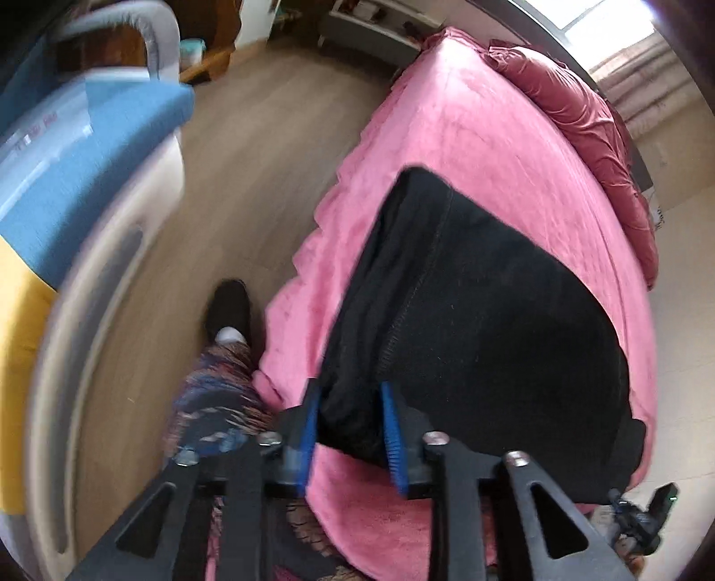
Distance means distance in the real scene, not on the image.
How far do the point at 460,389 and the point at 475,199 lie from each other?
184mm

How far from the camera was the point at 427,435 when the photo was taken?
0.255 ft

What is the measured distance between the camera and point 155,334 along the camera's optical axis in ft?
1.550

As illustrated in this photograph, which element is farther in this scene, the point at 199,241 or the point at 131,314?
the point at 199,241

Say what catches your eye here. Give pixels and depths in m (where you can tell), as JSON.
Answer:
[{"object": "wooden floor", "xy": [268, 157], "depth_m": 0.672}, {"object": "pink bed", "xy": [469, 134], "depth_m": 0.272}, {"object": "dark pink duvet", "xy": [581, 112]}]

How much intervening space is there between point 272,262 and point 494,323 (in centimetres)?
53.8

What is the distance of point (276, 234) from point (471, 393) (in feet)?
1.934

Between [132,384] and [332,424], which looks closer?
[332,424]

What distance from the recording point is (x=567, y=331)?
17.1 centimetres

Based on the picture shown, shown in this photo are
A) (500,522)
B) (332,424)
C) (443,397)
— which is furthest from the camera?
(443,397)

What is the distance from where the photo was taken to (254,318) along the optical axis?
0.564 meters

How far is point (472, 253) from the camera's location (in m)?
0.164

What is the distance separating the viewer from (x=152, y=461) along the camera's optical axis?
402 millimetres

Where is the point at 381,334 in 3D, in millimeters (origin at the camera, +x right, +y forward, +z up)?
(15, 138, -12)

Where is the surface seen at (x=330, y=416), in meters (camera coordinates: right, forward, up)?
(-0.009, 0.113, -0.045)

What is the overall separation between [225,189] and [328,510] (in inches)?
28.05

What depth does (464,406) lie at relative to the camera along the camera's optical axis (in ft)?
0.473

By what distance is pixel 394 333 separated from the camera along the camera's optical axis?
13.9 cm
